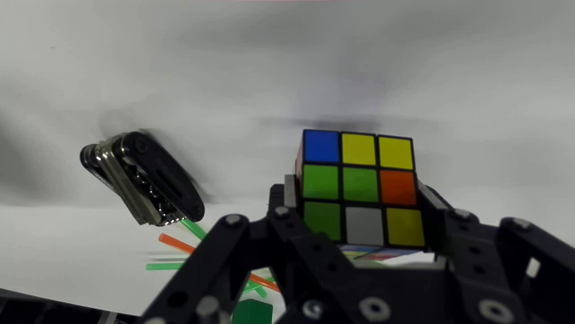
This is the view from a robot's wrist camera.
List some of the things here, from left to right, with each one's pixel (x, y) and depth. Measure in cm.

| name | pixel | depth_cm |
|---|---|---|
| black folding multi-tool | [157, 190] | 21.5 |
| orange plastic stick | [165, 239] | 28.0 |
| green plastic stick | [193, 227] | 30.0 |
| green plastic stick | [250, 286] | 41.8 |
| green plastic block | [320, 182] | 14.7 |
| green plastic block | [323, 217] | 13.9 |
| green plastic block | [360, 184] | 14.8 |

